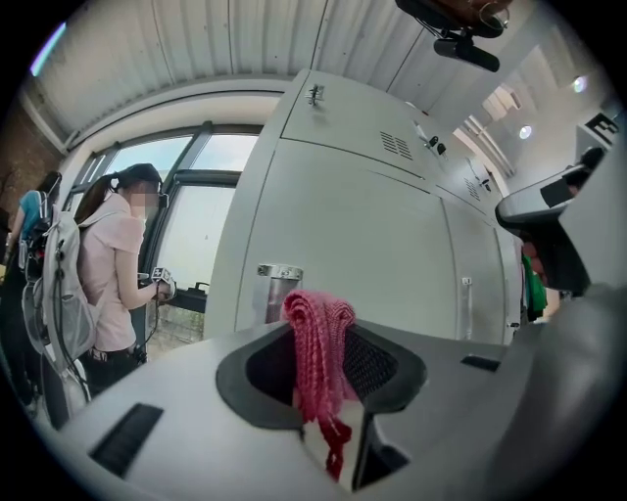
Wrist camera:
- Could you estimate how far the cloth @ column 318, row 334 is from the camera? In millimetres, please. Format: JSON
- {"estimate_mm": 74}
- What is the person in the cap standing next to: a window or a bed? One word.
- Window
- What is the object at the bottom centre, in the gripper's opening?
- A folded pink knitted cloth
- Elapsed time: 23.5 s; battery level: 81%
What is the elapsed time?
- 23.5 s
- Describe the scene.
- A wide fisheye view shows a gripper in front of large pale grey metal cabinets, with a folded knitted item at its opening. On the left, a person wearing a cap and a backpack stands by tall windows, with another person behind. The ceiling above is white and ribbed.
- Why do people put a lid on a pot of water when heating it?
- A lid traps heat so the water boils faster.
